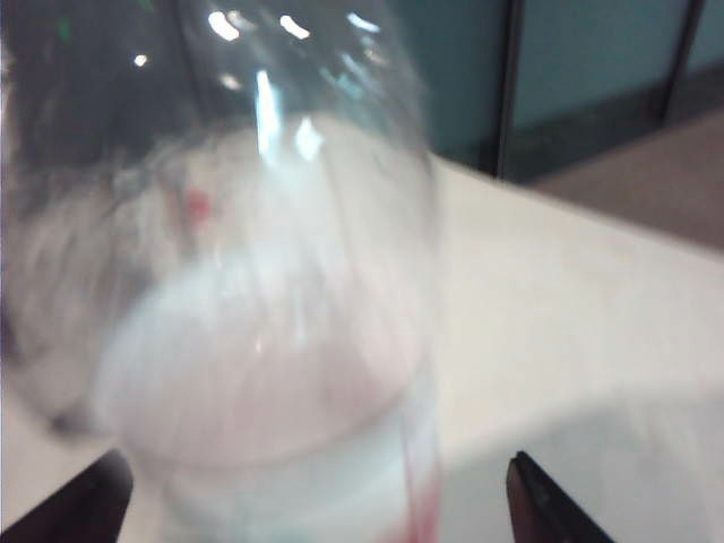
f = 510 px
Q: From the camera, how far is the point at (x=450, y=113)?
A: approx. 1.90 meters
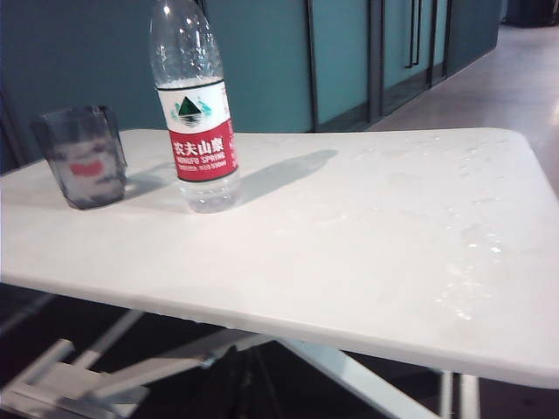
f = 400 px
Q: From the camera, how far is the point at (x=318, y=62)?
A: approx. 3.27 meters
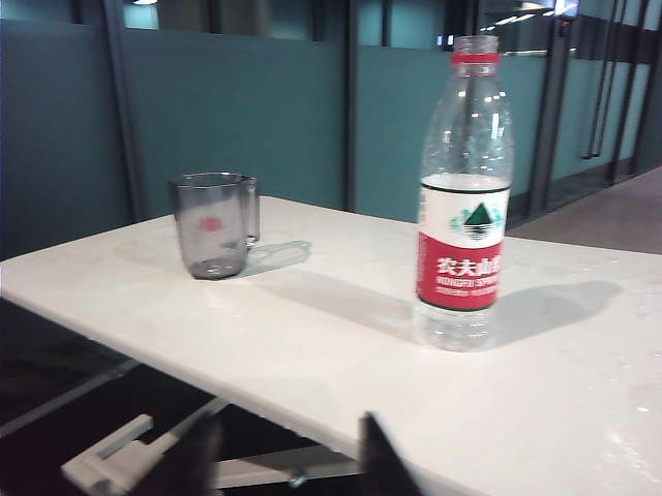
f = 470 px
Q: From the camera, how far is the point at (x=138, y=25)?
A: approx. 1.48 meters
